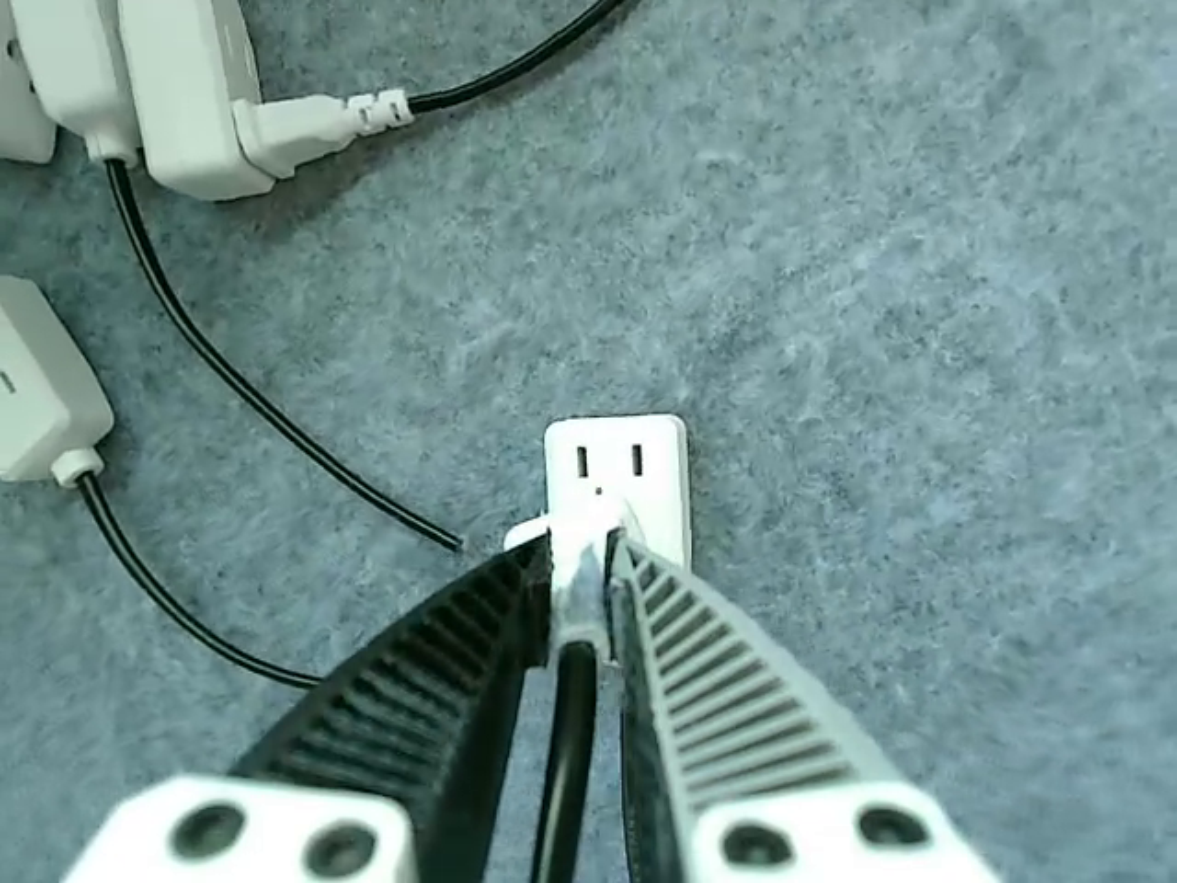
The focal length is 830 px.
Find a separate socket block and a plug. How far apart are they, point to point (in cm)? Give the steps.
Separate socket block: pixel (631, 458), depth ≈ 18.0 cm
Plug: pixel (70, 46), depth ≈ 18.3 cm
Difference across the image ≈ 15.4 cm
Depth difference = 18.3 - 18.0 = 0.3 cm
Distance = √(difference across the image² + depth difference²) = √(15.4² + 0.3²) = 15.4 cm
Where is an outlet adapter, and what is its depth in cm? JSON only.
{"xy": [26, 129], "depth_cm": 20.7}
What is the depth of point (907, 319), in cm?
18.7
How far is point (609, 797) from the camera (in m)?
0.199
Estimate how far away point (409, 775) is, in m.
0.081
